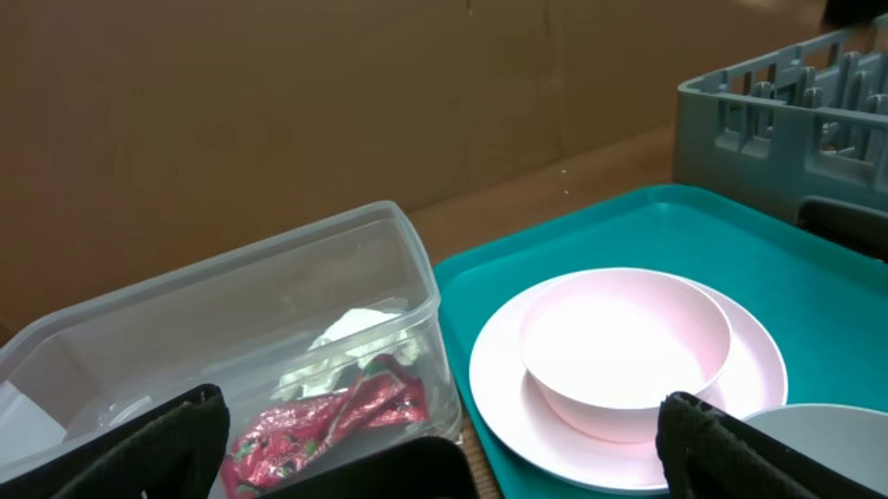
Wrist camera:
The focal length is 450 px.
- Along the gripper's pointing direction, would the red foil wrapper located at (294,431) lie beyond a 0.091 m advance?
A. No B. Yes
- B
- Is the target, the red foil wrapper located at (294,431), left or right of where the fingers are?
A. left B. right
- A
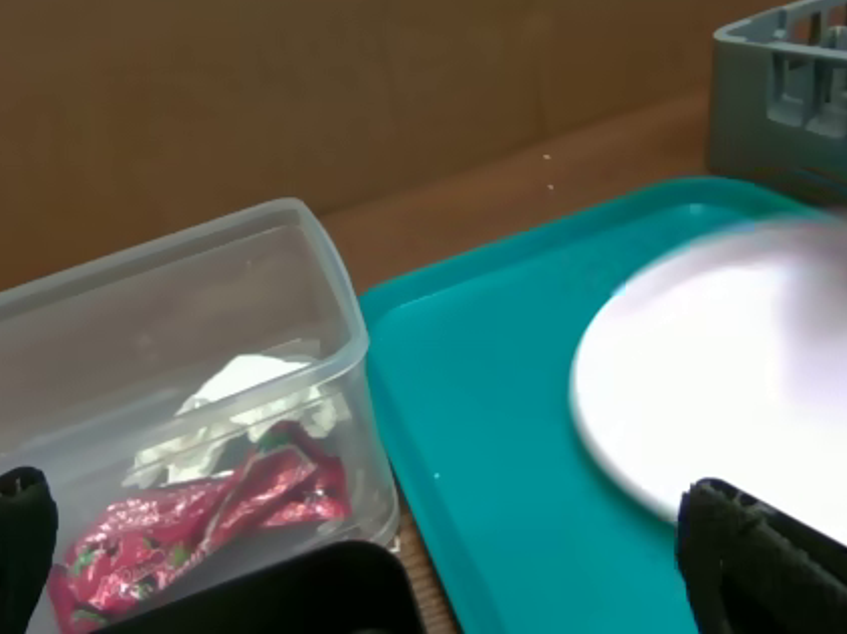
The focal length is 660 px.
- Along the gripper's pointing direction, would the red foil wrapper lie beyond a 0.08 m advance?
A. Yes B. No
- A
- Is the target, the red foil wrapper, left or right of where the fingers are?
A. left B. right
- A
